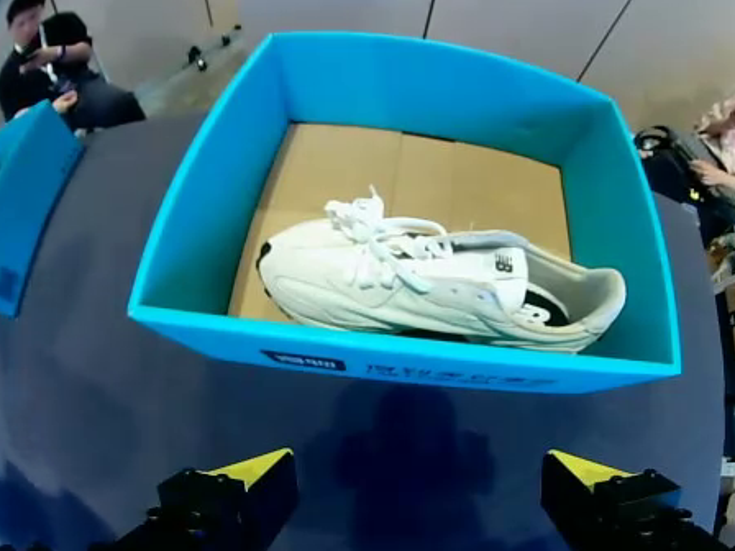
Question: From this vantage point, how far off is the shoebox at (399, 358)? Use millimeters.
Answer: 185

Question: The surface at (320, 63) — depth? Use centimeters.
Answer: 31.9

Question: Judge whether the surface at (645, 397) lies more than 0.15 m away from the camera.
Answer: yes

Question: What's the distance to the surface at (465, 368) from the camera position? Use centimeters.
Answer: 19.4

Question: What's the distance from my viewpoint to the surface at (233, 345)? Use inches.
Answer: 8.3

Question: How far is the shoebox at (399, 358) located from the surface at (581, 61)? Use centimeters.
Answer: 187.8

